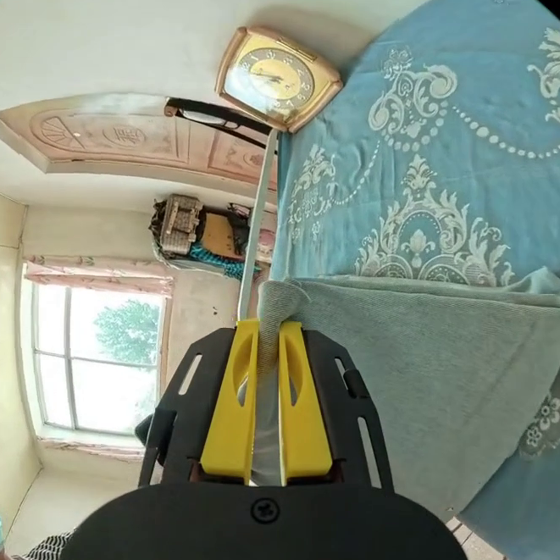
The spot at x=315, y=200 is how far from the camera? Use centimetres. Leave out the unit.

60.7

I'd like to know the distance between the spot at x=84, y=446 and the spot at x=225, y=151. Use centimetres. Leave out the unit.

382.8

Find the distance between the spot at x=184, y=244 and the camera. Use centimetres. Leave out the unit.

185.7

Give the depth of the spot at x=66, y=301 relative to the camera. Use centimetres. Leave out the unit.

222.2

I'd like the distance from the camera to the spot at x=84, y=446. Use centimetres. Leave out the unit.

198.5

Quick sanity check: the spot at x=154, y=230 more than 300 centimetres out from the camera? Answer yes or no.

no

